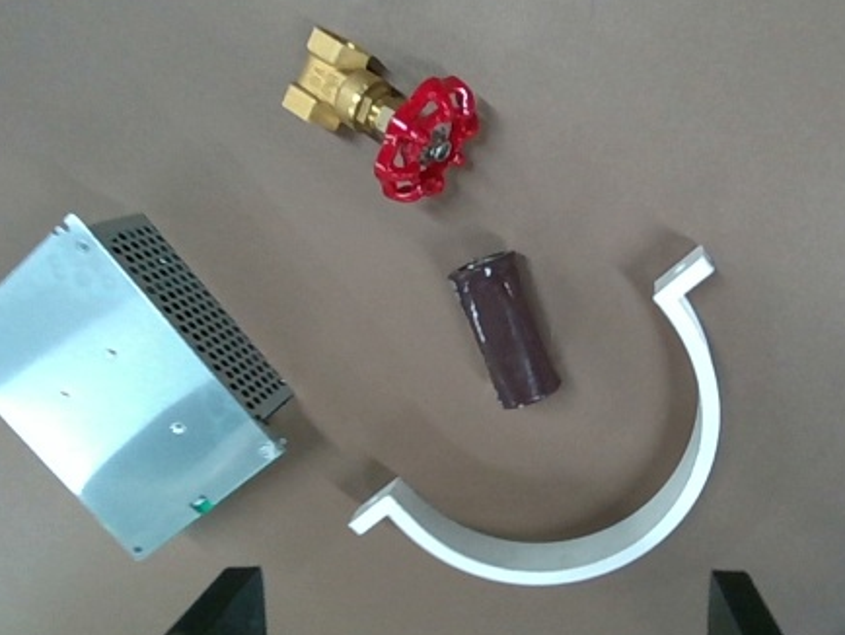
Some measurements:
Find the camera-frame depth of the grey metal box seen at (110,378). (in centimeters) 32.2cm.
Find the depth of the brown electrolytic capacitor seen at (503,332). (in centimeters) 30.8cm.
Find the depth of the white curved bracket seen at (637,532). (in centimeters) 33.4cm.
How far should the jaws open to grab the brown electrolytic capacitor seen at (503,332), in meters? 0.026m.
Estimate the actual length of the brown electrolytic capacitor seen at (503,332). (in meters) 0.062m.
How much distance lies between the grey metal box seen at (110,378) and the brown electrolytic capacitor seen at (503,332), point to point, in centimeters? 17.1cm.
